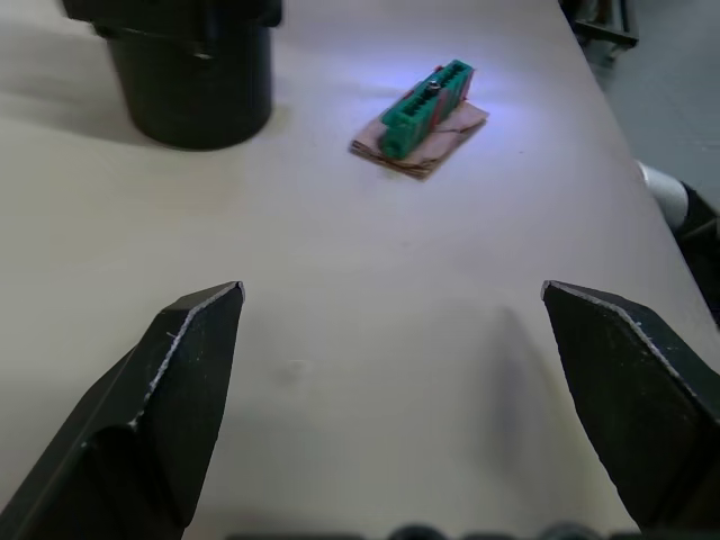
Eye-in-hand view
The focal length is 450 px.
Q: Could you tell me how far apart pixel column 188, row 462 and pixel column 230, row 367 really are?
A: About 24 mm.
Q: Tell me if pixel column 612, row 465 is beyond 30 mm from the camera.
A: Yes.
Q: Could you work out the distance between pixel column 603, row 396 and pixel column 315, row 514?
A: About 57 mm.
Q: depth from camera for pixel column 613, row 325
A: About 76 mm.
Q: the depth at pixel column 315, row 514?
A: About 82 mm.
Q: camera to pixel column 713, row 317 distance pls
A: About 126 mm.
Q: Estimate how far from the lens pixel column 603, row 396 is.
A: About 77 mm.
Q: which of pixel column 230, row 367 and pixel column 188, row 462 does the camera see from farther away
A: Pixel column 230, row 367.
